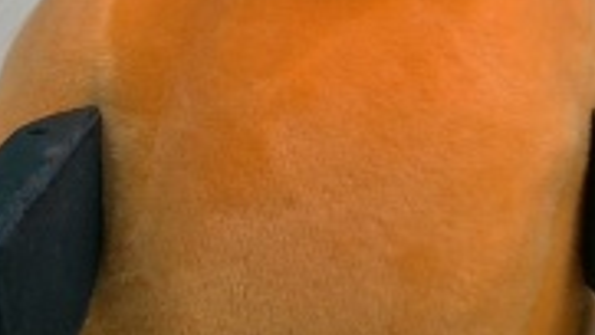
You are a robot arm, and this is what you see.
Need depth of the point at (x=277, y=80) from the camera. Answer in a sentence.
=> It's roughly 8.1 cm from the lens.
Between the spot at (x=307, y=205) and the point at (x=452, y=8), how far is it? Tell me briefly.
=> Looks like 2.9 cm.
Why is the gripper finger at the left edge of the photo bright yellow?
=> The gripper finger at the left edge is dark, nearly black, rather than bright yellow.
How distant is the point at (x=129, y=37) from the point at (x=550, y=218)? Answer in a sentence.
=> My estimate is 5.5 cm.
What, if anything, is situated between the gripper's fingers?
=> A fuzzy orange object
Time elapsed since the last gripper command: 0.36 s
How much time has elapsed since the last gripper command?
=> The time elapsed since the last gripper command is 0.36 s.
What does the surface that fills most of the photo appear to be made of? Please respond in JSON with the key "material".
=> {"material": "soft, fuzzy fabric"}
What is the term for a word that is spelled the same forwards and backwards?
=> A palindrome
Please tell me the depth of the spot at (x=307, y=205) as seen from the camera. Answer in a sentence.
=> The camera is 7.9 cm from the spot at (x=307, y=205).
